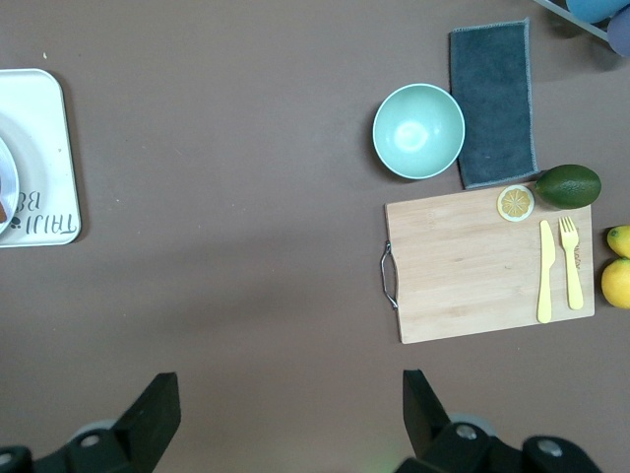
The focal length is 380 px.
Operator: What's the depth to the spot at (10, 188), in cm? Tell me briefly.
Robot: About 59.2 cm from the camera.
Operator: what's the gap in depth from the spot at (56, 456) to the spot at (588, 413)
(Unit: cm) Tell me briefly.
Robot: That's about 56.4 cm.
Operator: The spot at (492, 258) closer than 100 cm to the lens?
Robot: yes
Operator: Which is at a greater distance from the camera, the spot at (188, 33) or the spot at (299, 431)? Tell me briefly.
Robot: My answer is the spot at (299, 431).
